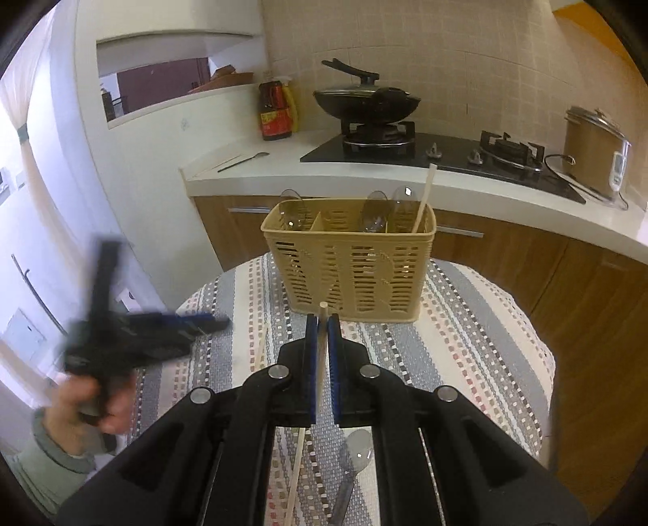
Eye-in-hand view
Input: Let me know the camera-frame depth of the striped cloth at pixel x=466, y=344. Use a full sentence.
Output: The range from the camera to the striped cloth at pixel x=466, y=344 is 0.270 metres.
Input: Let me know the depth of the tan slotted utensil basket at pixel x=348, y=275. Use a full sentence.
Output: The range from the camera to the tan slotted utensil basket at pixel x=348, y=275 is 0.278 metres.
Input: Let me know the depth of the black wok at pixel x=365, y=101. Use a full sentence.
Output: The range from the camera to the black wok at pixel x=365, y=101 is 0.495 metres.
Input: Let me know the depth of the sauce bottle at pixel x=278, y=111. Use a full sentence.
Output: The range from the camera to the sauce bottle at pixel x=278, y=111 is 0.798 metres.
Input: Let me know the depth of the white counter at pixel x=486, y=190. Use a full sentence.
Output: The range from the camera to the white counter at pixel x=486, y=190 is 0.364 metres.
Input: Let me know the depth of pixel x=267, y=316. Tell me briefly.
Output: The range from the camera to pixel x=267, y=316 is 0.359 metres.
